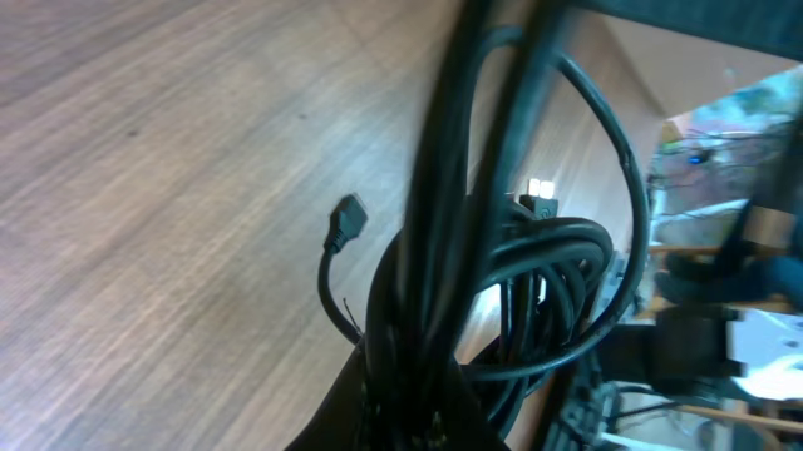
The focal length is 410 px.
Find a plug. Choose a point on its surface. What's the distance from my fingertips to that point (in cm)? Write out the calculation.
Where the fingertips would meet: at (398, 370), depth ≈ 9.5 cm
Plug: at (349, 217), depth ≈ 35.3 cm
Ahead = object depth − fingertip depth = 35.3 − 9.5 = 25.8 cm
Right of the fingertips ≈ -4.5 cm
Down from the fingertips ≈ -4.2 cm
Distance = √(ahead² + right² + down²) = √(25.8² + (-4.5)² + (-4.2)²) = 26.5 cm
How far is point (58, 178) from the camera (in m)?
0.249
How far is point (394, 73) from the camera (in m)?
0.414
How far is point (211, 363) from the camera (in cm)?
27.5
